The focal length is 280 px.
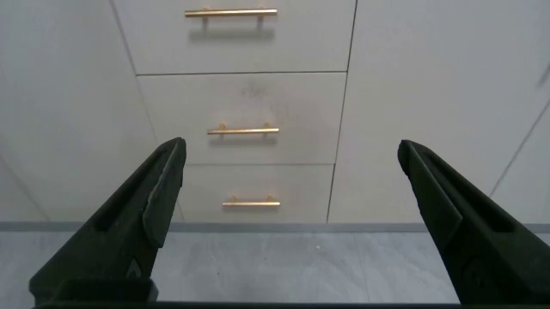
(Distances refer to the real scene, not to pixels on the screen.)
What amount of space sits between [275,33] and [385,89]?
236mm

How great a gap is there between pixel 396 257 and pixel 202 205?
54.6cm

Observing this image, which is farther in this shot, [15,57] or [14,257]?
[14,257]

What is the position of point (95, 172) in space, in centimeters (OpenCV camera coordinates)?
(-44.3, 4.7, 69.9)

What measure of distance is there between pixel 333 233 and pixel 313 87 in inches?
18.40

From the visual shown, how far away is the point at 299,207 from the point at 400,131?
1.072 ft

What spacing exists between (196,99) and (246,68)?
120 millimetres

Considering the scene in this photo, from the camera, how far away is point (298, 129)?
1.962ft

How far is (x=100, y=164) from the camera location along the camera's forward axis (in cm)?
67.8

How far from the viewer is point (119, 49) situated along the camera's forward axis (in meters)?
0.493

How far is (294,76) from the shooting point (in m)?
0.525

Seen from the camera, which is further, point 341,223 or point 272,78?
point 341,223

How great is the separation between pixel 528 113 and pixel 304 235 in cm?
58.9

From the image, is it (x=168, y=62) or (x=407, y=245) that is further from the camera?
(x=407, y=245)

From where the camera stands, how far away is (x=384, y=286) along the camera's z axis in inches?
27.76

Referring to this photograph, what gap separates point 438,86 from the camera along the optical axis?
535 millimetres

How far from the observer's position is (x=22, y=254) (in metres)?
0.805

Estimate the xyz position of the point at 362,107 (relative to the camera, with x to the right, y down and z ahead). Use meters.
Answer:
(0.180, -0.094, 0.566)

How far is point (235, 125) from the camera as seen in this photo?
1.952 feet

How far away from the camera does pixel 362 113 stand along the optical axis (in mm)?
575

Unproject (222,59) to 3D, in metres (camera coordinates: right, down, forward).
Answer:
(-0.092, -0.171, 0.506)
